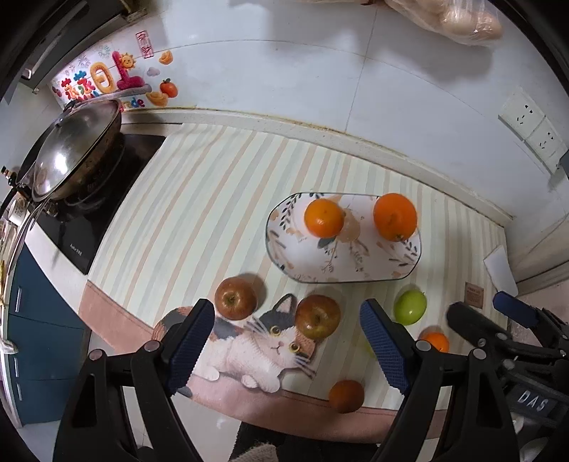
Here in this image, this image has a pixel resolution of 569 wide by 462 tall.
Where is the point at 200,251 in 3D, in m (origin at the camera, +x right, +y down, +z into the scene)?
(-0.149, 0.018, 0.361)

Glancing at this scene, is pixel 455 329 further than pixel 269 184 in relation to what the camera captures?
No

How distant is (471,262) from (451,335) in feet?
0.574

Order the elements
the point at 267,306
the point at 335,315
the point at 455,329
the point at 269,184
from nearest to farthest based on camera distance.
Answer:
the point at 455,329
the point at 335,315
the point at 267,306
the point at 269,184

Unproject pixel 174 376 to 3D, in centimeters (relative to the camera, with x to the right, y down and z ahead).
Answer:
(-4.2, 5.1, 6.2)

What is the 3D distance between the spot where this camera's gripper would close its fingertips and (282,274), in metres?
0.221

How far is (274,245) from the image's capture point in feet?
1.135

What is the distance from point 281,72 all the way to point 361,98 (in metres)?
0.157

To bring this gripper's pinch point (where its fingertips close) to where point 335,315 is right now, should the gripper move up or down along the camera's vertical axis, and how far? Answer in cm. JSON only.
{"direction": "down", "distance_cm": 6.5}

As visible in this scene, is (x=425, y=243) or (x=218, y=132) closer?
(x=425, y=243)

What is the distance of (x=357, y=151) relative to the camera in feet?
1.422

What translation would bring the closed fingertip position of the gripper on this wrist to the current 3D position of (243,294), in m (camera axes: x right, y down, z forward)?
(-0.057, 0.037, 0.151)

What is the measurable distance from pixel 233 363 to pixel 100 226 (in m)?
0.423

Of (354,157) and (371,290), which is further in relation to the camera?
(354,157)

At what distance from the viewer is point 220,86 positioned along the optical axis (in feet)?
1.234

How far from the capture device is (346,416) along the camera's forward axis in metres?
0.260

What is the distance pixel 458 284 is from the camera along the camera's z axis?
0.344 meters

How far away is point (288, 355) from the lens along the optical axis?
303 mm

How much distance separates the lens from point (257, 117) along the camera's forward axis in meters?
0.433

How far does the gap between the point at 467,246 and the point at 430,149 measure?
0.236 metres

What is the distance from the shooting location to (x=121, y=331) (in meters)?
0.298

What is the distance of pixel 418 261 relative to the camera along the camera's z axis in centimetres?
33.2

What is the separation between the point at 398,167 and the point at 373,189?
0.095 metres

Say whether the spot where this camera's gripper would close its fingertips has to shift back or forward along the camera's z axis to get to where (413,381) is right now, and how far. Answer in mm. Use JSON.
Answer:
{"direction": "back", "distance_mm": 75}

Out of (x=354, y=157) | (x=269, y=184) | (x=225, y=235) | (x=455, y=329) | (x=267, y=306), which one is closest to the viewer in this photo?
(x=455, y=329)

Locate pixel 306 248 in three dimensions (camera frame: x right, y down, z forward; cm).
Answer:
(3.3, 1.2, 36.0)

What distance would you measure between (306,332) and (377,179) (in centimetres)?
34.3
